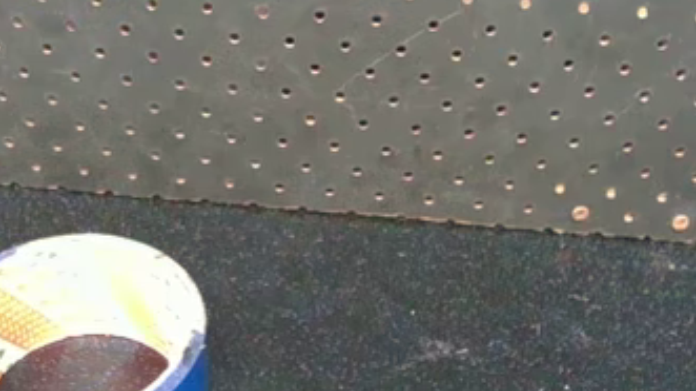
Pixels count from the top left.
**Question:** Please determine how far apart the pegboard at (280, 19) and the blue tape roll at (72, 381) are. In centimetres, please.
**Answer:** 18.1 centimetres

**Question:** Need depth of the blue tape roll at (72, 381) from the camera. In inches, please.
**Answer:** 10.1 inches

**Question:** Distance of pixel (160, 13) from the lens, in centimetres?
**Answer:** 31.4 centimetres

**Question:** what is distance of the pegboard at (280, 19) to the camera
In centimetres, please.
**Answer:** 31.5 centimetres

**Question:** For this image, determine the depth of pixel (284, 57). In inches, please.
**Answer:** 12.8 inches

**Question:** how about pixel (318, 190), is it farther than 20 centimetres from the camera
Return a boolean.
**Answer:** True

